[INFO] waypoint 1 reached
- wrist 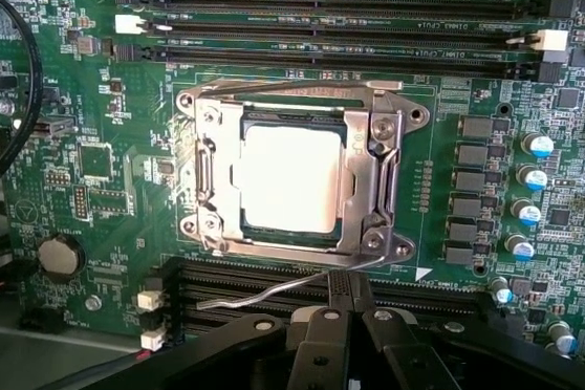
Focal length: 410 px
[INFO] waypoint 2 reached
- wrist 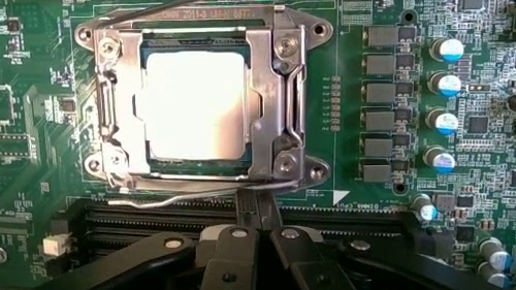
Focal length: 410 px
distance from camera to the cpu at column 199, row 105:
6.2 inches
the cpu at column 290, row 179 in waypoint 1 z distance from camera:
6.5 inches
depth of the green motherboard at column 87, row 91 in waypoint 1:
7.0 inches
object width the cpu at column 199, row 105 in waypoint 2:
1.7 inches
